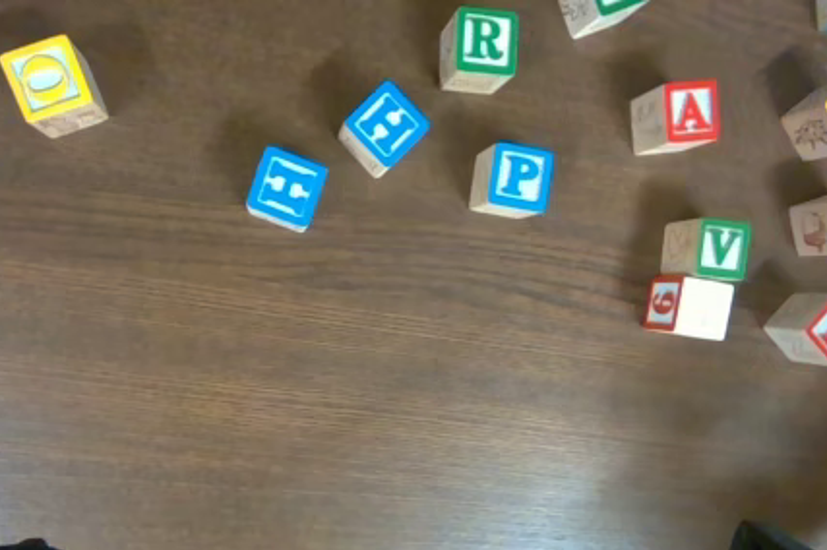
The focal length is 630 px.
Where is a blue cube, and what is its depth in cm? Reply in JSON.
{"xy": [291, 177], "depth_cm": 29.1}
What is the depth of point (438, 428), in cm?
34.6
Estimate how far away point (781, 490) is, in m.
0.385
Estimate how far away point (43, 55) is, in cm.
26.8
